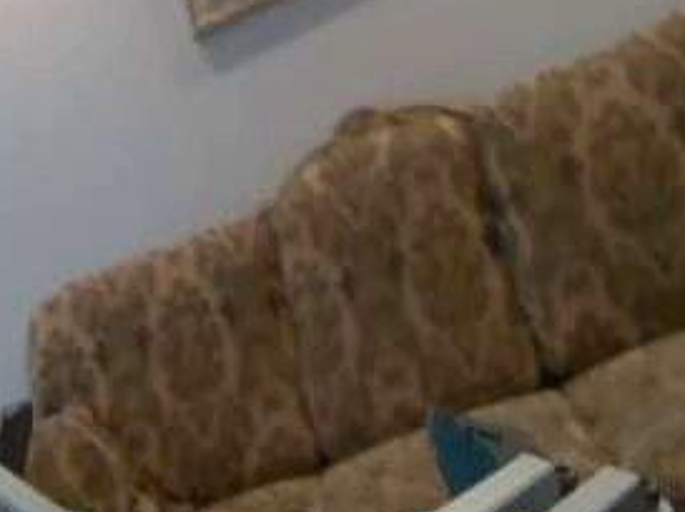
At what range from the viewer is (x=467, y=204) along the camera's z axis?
6.705ft

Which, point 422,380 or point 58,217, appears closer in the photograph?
point 422,380

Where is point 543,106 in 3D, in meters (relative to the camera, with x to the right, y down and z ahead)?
(0.457, -0.268, 2.024)

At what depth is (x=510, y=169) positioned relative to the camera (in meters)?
2.028

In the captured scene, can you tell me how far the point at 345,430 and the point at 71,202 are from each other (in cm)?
100.7

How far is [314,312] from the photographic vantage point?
206.1 centimetres

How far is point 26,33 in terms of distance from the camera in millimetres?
2377

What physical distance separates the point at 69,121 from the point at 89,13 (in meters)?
0.256

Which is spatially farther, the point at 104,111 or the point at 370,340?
the point at 104,111

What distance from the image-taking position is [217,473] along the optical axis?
6.648 feet

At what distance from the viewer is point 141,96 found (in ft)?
7.755

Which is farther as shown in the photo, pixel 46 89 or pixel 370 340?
pixel 46 89

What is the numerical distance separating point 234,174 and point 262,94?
192 mm

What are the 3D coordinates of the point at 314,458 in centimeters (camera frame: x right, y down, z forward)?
(-7.7, 36.0, 201.3)

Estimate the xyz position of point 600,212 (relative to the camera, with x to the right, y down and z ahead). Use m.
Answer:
(0.559, -0.080, 1.961)

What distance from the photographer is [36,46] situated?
2375 mm

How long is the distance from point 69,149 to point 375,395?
109.4 cm

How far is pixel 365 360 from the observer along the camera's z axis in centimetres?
202.0

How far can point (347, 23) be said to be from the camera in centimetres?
232.1

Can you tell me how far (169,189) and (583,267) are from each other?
3.698ft

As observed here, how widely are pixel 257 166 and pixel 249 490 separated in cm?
71.3
